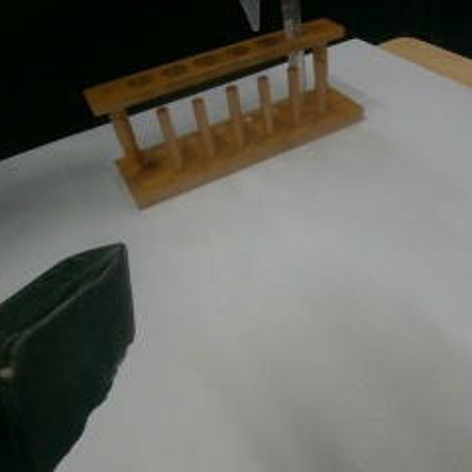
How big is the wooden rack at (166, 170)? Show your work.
Real size ≈ 20.2 cm
Edge pixels: (122, 146), (327, 78)
Size in the image = √((327 - 122)² + (146 - 78)²) = 216 px
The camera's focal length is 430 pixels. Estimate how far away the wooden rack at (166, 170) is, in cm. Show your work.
Distance = focal length · real size / size in the image = 430 · 20.2 / 216 = 40.2 cm
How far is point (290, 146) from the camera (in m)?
0.410
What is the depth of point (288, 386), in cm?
24.3
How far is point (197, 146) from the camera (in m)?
0.403
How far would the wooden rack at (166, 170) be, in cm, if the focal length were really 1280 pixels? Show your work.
Distance = focal length · real size / size in the image = 1280 · 20.2 / 216 = 119.7 cm
